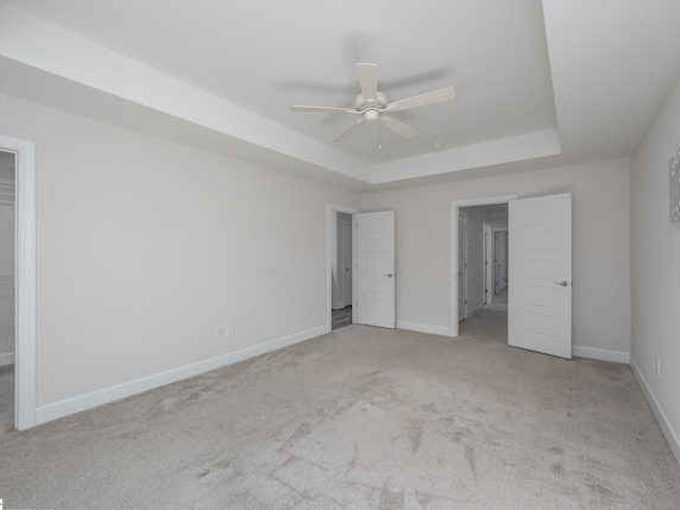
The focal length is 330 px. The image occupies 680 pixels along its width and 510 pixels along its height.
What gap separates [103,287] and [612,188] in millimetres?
5510

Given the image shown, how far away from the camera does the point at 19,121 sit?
2.51 m

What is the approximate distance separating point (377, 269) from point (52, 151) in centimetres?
438

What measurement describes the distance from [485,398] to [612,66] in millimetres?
2611

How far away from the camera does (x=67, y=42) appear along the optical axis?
221 cm

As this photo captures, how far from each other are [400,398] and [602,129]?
3.05m

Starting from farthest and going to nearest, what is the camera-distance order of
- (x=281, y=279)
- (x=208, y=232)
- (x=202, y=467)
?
(x=281, y=279) → (x=208, y=232) → (x=202, y=467)

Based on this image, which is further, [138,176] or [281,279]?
[281,279]

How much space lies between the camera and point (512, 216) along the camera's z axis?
4.40 m

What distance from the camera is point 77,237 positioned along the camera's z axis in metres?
2.78

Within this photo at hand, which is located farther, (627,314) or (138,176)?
(627,314)

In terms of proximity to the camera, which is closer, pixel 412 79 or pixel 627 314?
pixel 412 79

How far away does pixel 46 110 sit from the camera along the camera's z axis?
262cm

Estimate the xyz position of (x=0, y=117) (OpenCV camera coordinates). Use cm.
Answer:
(-241, -98, 244)

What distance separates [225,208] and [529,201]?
3832 millimetres

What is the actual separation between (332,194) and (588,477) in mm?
4456

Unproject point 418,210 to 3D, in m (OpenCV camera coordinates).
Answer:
(1.31, -0.75, 5.41)

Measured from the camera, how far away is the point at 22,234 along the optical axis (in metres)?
2.51

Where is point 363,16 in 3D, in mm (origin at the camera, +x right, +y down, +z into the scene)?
(144, -1431, 1965)

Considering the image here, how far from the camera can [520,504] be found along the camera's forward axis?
1.65 metres

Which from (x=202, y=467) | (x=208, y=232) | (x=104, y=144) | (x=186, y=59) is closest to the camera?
(x=202, y=467)

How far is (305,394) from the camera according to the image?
119 inches

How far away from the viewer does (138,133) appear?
3133mm
